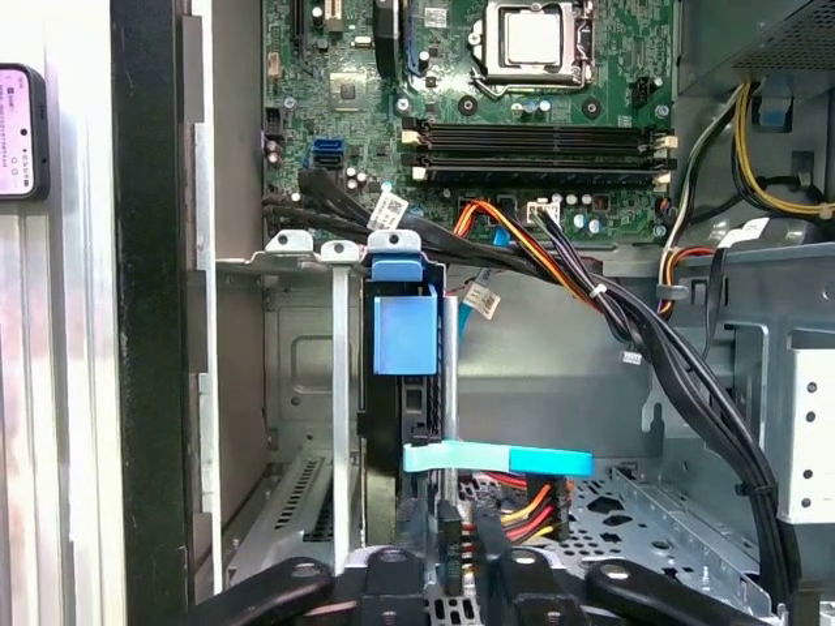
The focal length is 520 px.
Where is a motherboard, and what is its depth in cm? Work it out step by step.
Location: (519, 104)
Opposite edges: (265, 123), (671, 123)
Apparent size = 671 - 265 = 406 px
Real size ≈ 24.4 cm
Distance from the camera = focal length * real size / apparent size = 520 * 24.4 / 406 = 31.3 cm
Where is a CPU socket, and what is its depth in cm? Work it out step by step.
Location: (529, 44)
Opposite edges: (471, 48), (591, 48)
Apparent size = 591 - 471 = 120 px
Real size ≈ 7.3 cm
Distance from the camera = focal length * real size / apparent size = 520 * 7.3 / 120 = 31.6 cm
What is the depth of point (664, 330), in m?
0.250
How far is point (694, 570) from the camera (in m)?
0.222
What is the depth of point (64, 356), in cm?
32.3
